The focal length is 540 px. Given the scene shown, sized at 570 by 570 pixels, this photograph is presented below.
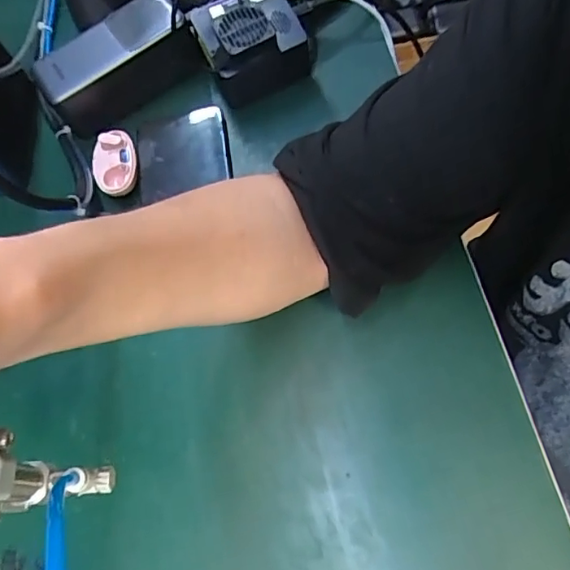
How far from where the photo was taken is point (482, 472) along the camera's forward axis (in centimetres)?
33.0

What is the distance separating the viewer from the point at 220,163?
1.414ft

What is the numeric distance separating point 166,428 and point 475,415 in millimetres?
198

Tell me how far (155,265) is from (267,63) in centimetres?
28.2

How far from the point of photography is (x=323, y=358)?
0.353 meters

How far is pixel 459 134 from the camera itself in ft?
0.912

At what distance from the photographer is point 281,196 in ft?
1.038

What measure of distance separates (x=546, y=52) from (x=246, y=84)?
0.848 feet

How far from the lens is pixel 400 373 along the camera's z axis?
34.9 centimetres

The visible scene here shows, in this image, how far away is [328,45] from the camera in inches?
18.70

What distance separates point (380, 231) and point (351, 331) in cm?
7.6

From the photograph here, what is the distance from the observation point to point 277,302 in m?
0.324

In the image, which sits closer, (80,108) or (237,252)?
(237,252)

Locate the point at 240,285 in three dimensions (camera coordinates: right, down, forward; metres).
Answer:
(-0.023, 0.000, 0.274)

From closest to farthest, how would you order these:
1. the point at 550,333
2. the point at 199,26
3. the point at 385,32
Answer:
the point at 550,333
the point at 199,26
the point at 385,32

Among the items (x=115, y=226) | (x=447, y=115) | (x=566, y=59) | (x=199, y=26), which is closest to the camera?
(x=115, y=226)

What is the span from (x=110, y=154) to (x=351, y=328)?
0.793 feet

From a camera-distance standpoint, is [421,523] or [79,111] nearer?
[421,523]

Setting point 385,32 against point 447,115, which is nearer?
point 447,115

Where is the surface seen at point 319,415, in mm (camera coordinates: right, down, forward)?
(22, 84, 347)

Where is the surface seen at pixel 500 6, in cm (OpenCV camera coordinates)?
(9.9, -12.7, 24.3)

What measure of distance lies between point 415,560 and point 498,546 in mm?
49

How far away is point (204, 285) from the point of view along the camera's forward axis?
249 millimetres
